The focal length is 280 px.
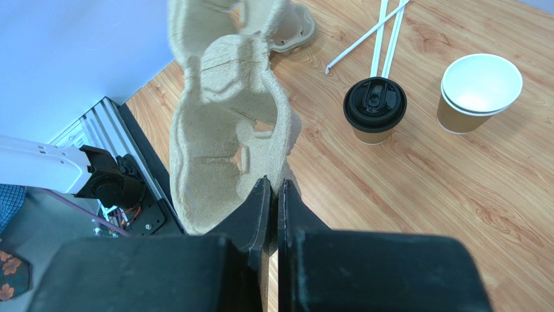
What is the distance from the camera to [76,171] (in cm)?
42.9

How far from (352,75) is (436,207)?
0.280m

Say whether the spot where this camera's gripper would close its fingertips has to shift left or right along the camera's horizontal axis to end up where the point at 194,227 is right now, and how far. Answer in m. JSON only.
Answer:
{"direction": "left", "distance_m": 0.049}

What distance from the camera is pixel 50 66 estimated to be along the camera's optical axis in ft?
2.000

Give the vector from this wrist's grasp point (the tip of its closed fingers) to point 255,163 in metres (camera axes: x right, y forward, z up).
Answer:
(-0.011, 0.023, 0.012)

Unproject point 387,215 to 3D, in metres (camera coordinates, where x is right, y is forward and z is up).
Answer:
(0.180, 0.440, -0.096)

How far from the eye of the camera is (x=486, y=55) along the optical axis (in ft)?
1.230

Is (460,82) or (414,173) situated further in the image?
(414,173)

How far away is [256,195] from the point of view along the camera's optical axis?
0.387ft

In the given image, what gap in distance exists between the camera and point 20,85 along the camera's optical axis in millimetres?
602

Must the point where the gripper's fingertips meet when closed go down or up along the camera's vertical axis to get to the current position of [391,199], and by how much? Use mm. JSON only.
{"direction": "down", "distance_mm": 54}

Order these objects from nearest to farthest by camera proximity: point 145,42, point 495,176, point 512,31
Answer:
point 495,176 → point 512,31 → point 145,42

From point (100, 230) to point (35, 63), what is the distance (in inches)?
15.06

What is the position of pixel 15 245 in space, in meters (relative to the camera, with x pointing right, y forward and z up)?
(-0.591, 0.635, -0.207)

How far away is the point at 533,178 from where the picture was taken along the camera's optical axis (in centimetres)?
40.0

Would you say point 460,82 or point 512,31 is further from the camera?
point 512,31

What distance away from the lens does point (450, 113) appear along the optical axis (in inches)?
15.72

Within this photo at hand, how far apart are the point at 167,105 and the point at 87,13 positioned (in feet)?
0.791

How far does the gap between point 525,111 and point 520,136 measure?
0.146ft

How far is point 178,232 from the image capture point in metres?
0.532

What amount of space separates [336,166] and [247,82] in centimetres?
36.3

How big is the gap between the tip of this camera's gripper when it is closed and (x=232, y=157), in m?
0.054

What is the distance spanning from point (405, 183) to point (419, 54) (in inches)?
9.94

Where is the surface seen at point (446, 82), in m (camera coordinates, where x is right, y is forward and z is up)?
(0.238, 0.380, 0.099)

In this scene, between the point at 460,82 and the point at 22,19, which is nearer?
the point at 460,82

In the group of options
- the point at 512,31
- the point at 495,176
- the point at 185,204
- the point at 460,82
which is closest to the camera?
the point at 185,204

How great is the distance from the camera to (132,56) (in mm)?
697
